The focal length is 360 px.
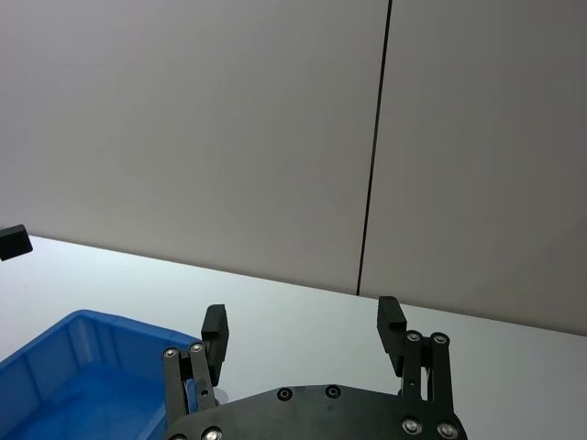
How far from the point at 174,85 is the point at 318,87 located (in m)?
0.22

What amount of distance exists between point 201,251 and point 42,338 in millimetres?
295

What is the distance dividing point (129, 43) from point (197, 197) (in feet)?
0.82

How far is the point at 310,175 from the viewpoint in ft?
1.72

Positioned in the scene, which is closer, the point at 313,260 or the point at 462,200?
the point at 462,200

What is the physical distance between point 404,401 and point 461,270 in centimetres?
45.4

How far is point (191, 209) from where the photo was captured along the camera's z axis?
1.995ft

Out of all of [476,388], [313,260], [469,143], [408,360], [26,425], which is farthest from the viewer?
[313,260]

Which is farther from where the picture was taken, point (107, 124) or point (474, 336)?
point (107, 124)

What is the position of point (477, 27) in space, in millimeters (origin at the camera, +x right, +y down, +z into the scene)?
(209, -218, 404)

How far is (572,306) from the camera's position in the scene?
1.583 ft

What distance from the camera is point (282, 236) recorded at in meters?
0.58

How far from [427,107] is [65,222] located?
2.216ft

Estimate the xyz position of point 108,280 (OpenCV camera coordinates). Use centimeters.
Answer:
(-30.1, 10.0, 59.0)

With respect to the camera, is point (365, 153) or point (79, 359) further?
point (365, 153)

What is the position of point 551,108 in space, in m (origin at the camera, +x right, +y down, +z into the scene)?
(0.297, -0.128, 0.409)

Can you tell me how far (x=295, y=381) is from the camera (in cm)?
41.0

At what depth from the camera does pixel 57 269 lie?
617 mm

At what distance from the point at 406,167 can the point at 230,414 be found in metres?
0.43

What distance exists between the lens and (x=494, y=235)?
479 millimetres

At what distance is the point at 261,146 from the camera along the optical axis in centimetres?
53.1

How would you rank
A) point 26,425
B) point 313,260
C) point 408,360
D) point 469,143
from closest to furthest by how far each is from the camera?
point 408,360
point 26,425
point 469,143
point 313,260

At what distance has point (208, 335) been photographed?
15.6 cm
